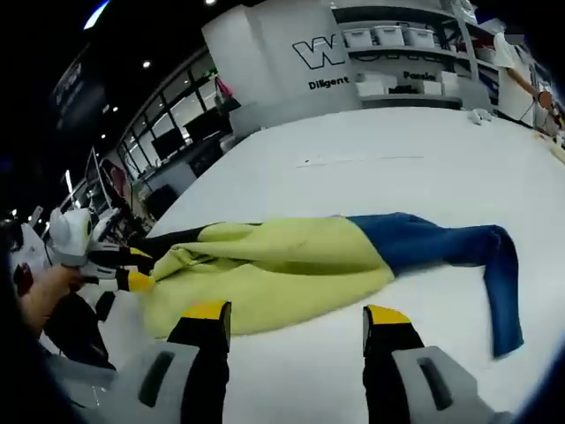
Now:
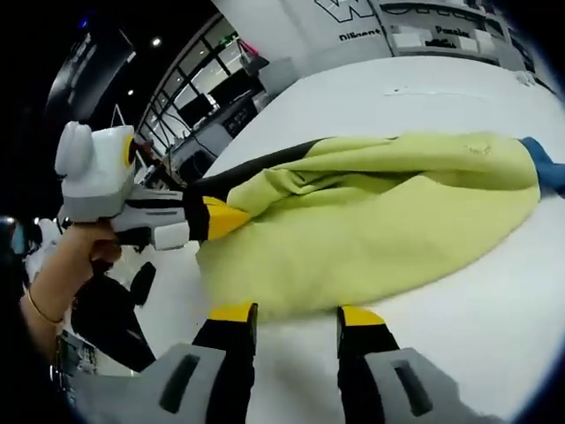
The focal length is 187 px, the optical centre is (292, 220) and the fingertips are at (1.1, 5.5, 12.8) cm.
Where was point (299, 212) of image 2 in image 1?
[190, 276]
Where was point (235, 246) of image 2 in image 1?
[155, 293]
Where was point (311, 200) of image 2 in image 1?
[197, 269]
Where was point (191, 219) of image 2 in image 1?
[118, 278]
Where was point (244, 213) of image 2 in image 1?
[151, 277]
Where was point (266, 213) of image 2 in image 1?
[172, 274]
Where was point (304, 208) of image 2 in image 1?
[192, 273]
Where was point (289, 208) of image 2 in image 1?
[186, 271]
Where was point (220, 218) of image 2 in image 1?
[134, 280]
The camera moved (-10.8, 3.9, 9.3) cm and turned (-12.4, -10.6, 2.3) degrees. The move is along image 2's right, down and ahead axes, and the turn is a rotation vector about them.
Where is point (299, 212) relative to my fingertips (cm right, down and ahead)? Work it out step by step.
Match in image 1: (190, 276)
Lens distortion: too large to triangulate
Depth ~ 18.1 cm
Right of the camera = (x - centre x) * depth / focal length = (299 - 292) * 18.1 / 187 = 0.7 cm
Down from the camera = (y - centre y) * depth / focal length = (212 - 220) * 18.1 / 187 = -0.8 cm
Offset = (right, down, depth) - fingertips = (0.7, -0.8, 18.1) - (1.1, 5.5, 12.8) = (-0.4, -6.3, 5.3) cm
Between the fingers? no
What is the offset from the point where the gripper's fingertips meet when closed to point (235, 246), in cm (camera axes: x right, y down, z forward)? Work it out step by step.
Match in image 1: (155, 293)
Lens distortion: too large to triangulate
Depth ~ 18.2 cm
Right of the camera ~ -5.8 cm
Down from the camera ~ 2.5 cm
Offset = (right, down, depth) - fingertips = (-5.8, 2.5, 18.2) - (1.1, 5.5, 12.8) = (-6.9, -3.0, 5.4) cm
Between the fingers? no
